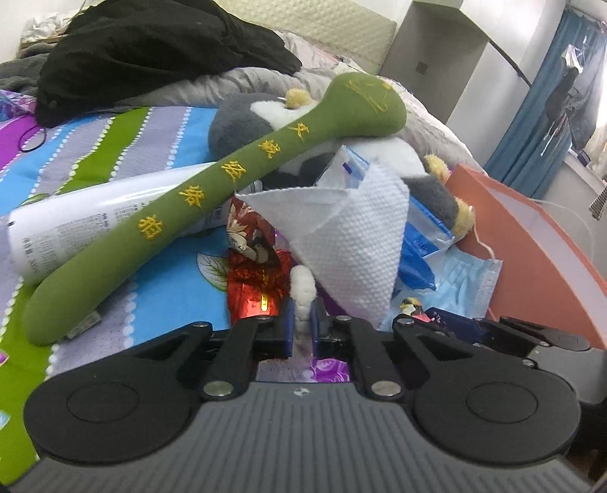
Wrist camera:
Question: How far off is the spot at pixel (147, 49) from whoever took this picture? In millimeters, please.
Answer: approx. 300 millimetres

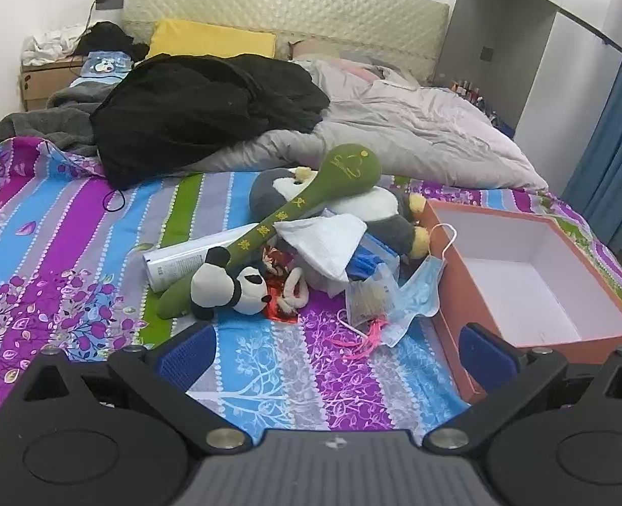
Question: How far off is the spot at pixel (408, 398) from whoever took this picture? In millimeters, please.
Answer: approx. 442 millimetres

